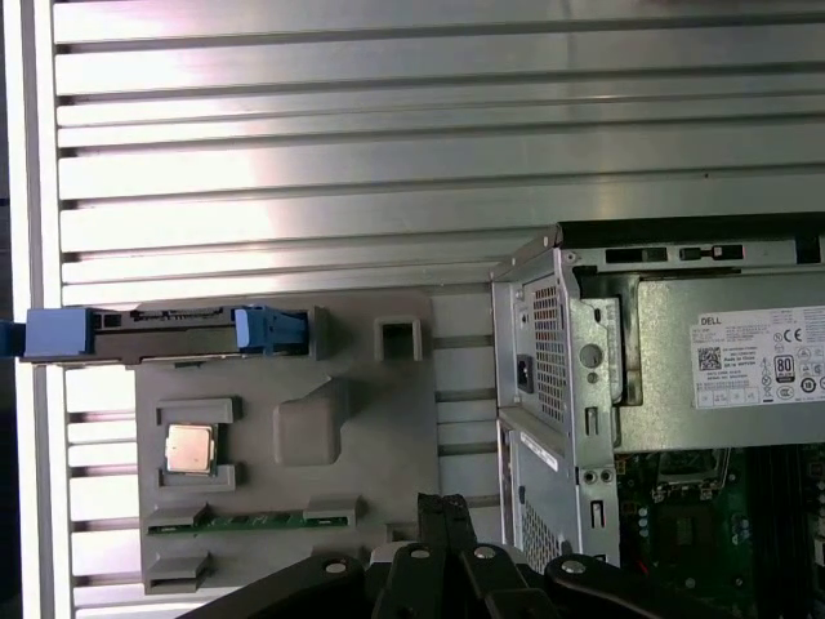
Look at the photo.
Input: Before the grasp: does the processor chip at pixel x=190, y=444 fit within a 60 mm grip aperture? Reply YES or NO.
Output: YES
